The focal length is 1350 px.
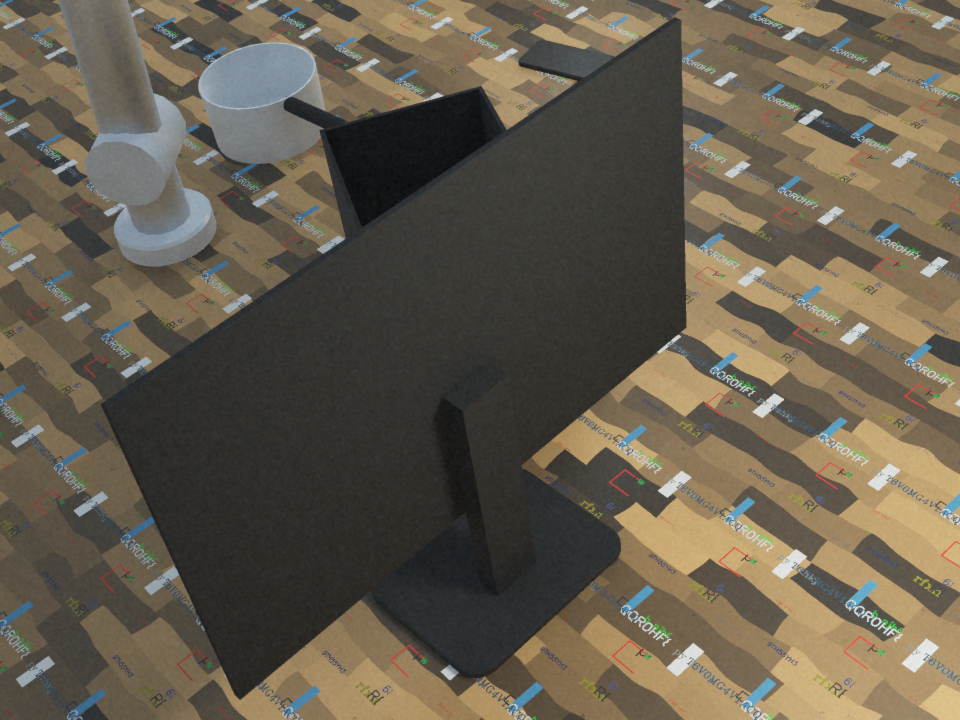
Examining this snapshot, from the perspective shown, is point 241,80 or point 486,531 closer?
point 486,531

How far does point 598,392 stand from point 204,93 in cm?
88.6

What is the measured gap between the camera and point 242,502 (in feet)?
3.410

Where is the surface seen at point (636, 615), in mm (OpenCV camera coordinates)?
(152, 248, 1310)

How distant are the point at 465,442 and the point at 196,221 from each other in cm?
75.6

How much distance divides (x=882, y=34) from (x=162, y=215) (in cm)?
106.5

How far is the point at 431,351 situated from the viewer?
1.121 m

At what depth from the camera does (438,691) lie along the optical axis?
1.277 metres

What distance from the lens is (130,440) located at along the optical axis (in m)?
0.927

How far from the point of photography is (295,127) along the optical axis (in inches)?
74.89

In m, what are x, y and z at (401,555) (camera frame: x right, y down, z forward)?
(-0.072, 0.178, 1.228)

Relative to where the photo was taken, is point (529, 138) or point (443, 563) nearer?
point (529, 138)

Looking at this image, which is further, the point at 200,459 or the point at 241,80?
the point at 241,80

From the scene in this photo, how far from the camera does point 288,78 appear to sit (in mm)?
2011

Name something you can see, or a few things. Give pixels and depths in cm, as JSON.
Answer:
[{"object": "phone", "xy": [562, 60], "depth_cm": 200.9}, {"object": "pot", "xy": [260, 86], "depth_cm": 202.2}]

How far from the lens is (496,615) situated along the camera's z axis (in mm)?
1318

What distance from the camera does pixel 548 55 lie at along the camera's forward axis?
79.65 inches

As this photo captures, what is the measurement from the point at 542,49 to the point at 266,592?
1.169 metres
